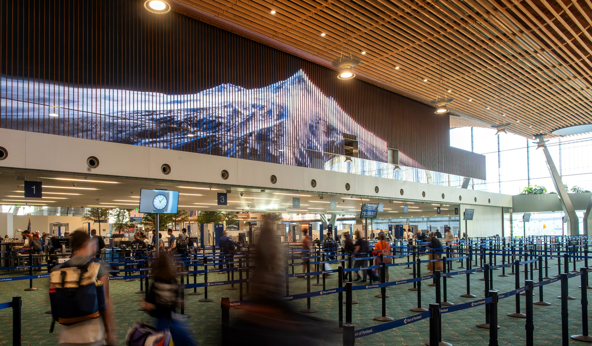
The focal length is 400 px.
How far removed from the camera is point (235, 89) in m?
16.4

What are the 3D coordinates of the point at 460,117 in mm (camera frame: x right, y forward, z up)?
(12124, 29344, 4128)

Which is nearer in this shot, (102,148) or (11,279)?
(11,279)

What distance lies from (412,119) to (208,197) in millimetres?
13834

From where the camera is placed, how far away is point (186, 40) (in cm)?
1503

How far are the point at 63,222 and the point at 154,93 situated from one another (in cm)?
1864

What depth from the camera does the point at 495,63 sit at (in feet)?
56.4

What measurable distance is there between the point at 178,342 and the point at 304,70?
56.8 ft

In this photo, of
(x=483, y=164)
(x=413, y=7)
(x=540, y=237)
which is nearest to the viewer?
(x=413, y=7)

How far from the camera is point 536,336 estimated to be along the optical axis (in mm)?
5328

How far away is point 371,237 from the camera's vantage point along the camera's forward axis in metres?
23.6

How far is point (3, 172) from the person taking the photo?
10.7 m

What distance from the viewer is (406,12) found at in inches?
533

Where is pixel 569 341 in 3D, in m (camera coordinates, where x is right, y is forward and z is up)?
(3.58, 5.19, -2.20)

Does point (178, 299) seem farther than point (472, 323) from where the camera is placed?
No

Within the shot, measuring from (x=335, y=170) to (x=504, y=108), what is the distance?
1145 centimetres

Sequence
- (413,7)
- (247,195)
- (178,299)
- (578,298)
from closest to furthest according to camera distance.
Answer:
(178,299)
(578,298)
(413,7)
(247,195)

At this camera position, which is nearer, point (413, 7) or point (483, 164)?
point (413, 7)

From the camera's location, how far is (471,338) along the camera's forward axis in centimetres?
530

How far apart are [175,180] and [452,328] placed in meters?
9.86

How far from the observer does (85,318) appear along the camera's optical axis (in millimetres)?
2852

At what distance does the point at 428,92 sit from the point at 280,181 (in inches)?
418

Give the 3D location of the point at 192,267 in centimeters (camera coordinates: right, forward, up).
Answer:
(-433, 1658, -394)
